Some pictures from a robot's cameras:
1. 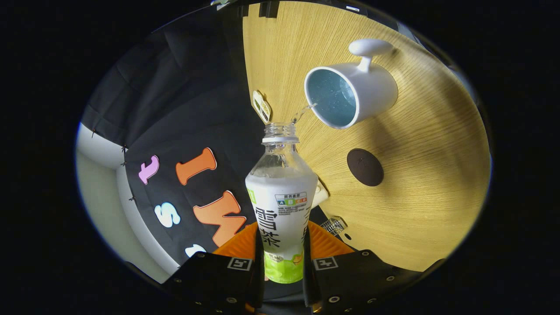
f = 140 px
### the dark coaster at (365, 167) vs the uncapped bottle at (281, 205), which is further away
dark coaster

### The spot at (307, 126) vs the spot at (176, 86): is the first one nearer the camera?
Yes

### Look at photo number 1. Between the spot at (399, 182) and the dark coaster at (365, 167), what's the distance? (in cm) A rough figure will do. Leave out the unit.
10

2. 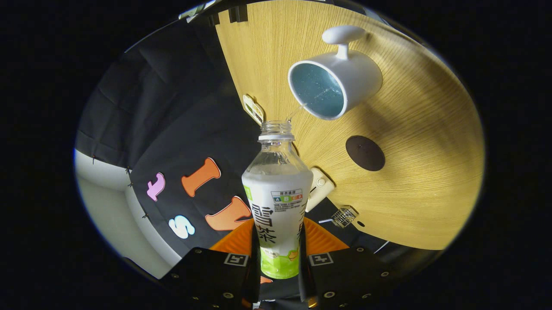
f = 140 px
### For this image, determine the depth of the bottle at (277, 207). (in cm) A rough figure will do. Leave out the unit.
9

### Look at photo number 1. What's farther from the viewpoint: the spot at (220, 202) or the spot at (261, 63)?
spot at (220, 202)

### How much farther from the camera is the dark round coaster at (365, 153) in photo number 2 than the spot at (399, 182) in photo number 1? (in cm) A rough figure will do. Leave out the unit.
7

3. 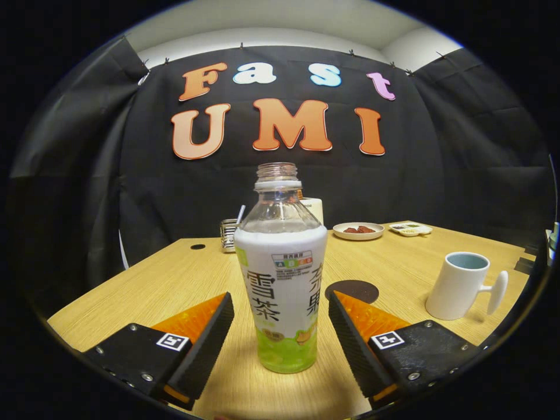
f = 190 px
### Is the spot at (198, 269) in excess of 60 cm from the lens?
No

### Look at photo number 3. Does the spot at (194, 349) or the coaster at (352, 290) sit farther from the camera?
coaster at (352, 290)

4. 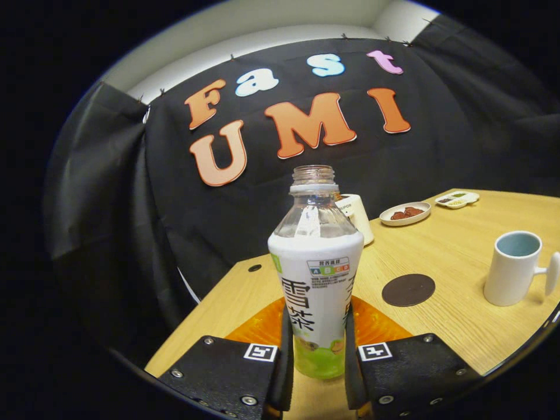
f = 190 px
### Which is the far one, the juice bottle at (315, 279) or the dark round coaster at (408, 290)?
dark round coaster

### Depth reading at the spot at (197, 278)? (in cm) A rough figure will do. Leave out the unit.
82

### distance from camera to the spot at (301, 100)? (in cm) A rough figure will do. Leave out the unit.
71

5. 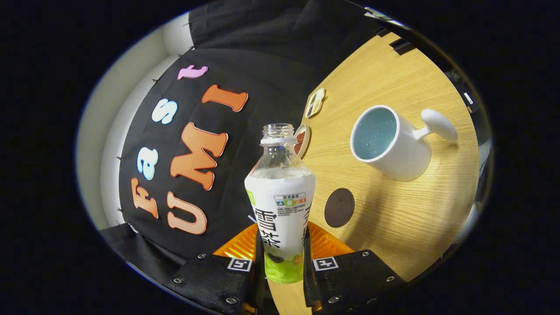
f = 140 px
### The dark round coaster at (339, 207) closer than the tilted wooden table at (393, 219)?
No

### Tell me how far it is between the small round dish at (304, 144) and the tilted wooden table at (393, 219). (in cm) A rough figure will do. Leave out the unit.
50

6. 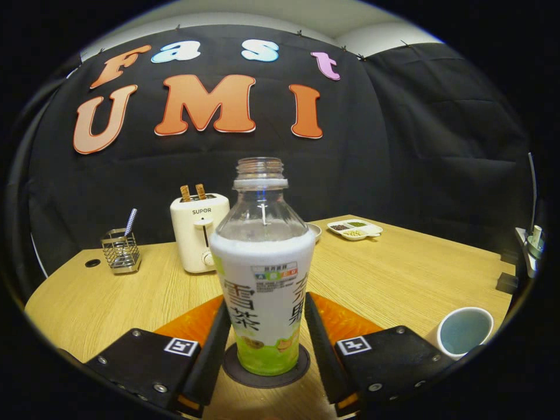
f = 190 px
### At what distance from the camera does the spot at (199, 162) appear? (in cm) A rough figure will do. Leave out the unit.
54

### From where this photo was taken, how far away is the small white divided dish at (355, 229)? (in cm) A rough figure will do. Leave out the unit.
55

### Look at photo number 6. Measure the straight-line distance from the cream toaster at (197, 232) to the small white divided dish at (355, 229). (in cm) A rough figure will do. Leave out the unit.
45

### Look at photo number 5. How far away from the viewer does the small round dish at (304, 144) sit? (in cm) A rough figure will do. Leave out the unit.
60

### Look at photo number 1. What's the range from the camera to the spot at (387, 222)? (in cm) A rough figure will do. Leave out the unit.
30

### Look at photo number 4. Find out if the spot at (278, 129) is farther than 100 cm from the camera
No

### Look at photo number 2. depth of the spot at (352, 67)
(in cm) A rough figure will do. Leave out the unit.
9

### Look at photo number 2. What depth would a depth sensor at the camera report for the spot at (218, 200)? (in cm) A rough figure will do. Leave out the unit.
72

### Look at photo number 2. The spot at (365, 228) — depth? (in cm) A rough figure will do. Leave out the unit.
57

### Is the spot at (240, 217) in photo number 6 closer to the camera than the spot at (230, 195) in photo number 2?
Yes

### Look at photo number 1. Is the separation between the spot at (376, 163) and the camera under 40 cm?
Yes

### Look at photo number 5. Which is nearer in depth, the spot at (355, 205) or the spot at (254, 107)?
spot at (355, 205)

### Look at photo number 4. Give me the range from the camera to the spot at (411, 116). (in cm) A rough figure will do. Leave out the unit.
66

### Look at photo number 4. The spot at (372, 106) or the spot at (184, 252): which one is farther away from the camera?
spot at (184, 252)

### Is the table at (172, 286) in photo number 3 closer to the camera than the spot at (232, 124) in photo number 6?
Yes

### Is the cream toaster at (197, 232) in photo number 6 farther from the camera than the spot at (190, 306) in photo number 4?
No

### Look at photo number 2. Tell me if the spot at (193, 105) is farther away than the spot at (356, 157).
Yes

